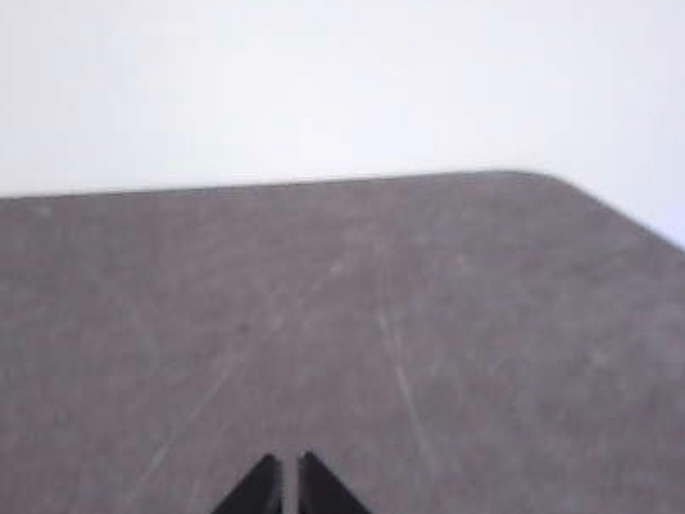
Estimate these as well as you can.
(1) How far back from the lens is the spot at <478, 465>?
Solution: 14.6in
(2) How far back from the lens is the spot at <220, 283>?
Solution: 21.1in
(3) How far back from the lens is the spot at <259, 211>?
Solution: 26.4in
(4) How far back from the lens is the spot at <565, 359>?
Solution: 18.4in
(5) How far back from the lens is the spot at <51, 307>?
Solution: 19.3in
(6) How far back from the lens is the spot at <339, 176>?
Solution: 29.4in
